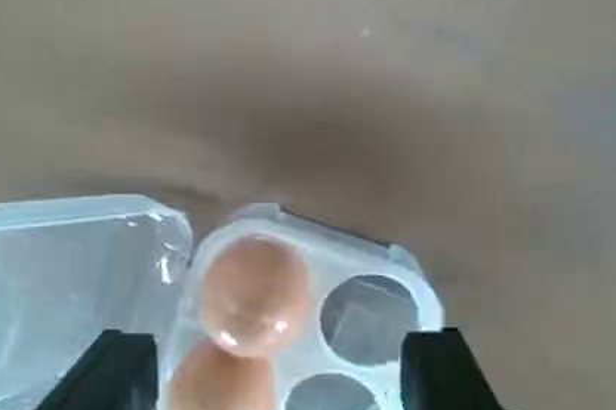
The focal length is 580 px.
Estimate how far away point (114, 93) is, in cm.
24.8
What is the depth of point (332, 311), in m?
0.249
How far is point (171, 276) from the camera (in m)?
0.228
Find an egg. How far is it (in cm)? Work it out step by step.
Position in the image: (253, 289)
Endpoints: (255, 237), (255, 355)
Apparent span = 355 - 237 = 118 px
Actual span ≈ 4.3 cm
Depth = focal length × actual span / apparent span = 580 × 4.3 / 118 = 21.1 cm
